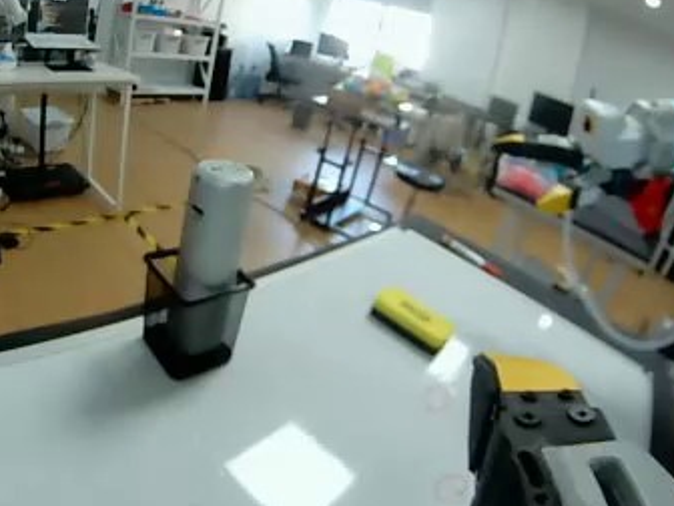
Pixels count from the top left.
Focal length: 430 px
Operator: is pixel x=241, y=121 further away than 3 meters from cam
A: Yes
B: No
Robot: A
Operator: Distance of pixel x=315, y=45 from the lens?
A: 36.25 meters
B: 10.88 meters
C: 19.86 meters
D: 5.96 meters
Robot: D
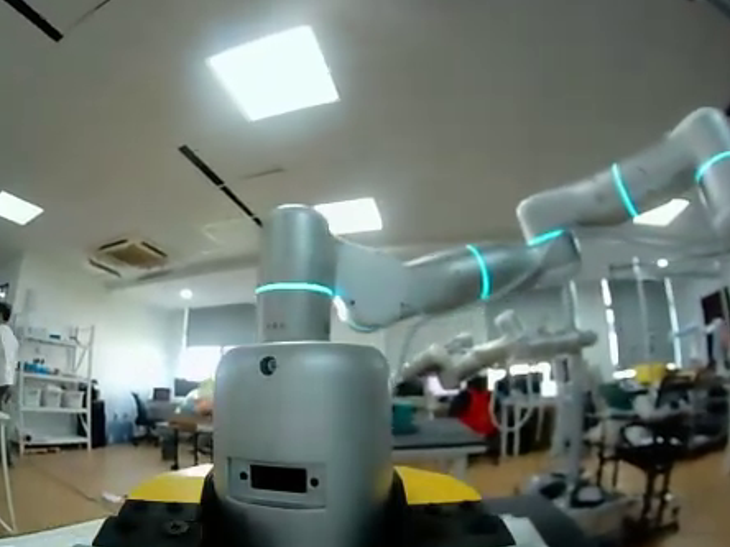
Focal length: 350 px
Operator: is pixel x=143, y=477 further away than 1 meter from cam
A: Yes
B: No
Robot: A
Operator: Distance of pixel x=158, y=56 from the lens?
A: 1.42 meters
B: 0.66 meters
Robot: A
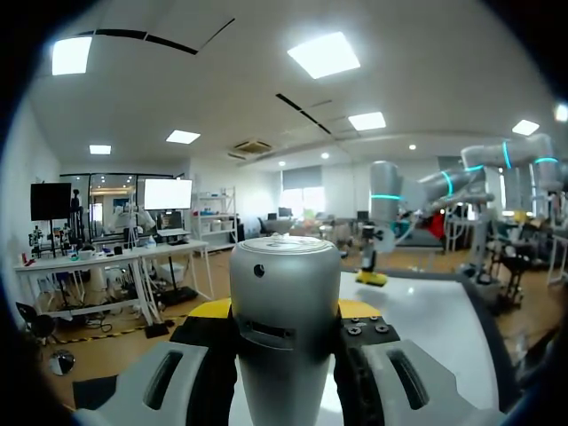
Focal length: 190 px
Operator: is pixel x=196, y=220 further away than 7.4 meters from cam
A: No
B: Yes
Robot: A
Operator: Distance of pixel x=313, y=147 from the lens?
A: 1.66 meters
B: 6.73 meters
C: 4.22 meters
D: 2.65 meters
Robot: C
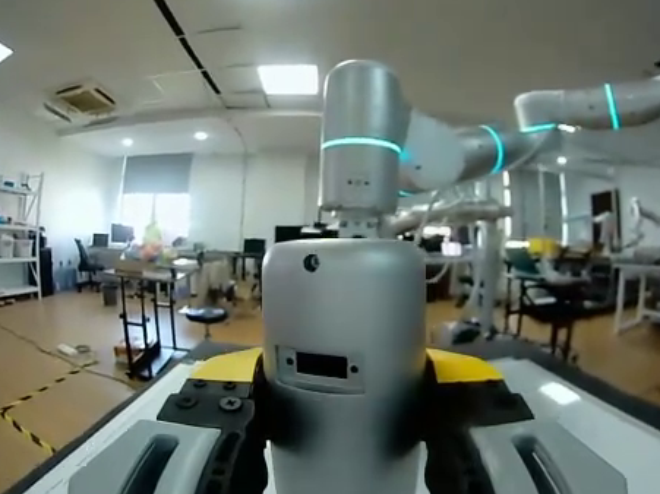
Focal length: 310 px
Operator: is pixel x=381, y=126 further away than 0.8 meters from cam
A: Yes
B: No
Robot: B
Operator: Distance of pixel x=350, y=196 from the lens?
A: 0.34 meters
B: 0.16 meters
Robot: A
